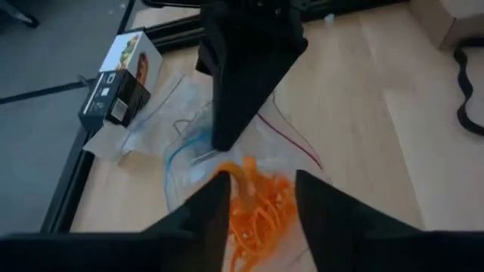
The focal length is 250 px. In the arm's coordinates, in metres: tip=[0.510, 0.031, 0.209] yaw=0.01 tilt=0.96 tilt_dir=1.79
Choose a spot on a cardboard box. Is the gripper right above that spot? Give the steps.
Cardboard box: pixel (449, 18)
Spot straight below the gripper: (303, 250)
Gap right in the image ≈ 0.220 m
Gap up in the image ≈ 0.251 m
Image right, in the arm's axes = (cos(yaw), sin(yaw)) = (cos(0.01), sin(0.01)) = (1.000, 0.010)
Image up, in the arm's axes = (-sin(yaw), cos(yaw)) = (-0.010, 1.000)
Move = gap right × image right + gap up × image up = 0.220 × (1.000, 0.010) + 0.251 × (-0.010, 1.000) = (0.217, 0.253) m
Target = tip + move = (0.510, 0.031) + (0.217, 0.253) = (0.727, 0.284) m
Distance to move = √(0.217² + 0.253²) = 0.333 m
Lined up (within 0.02 m)? 0.333 ≥ 0.02, so no
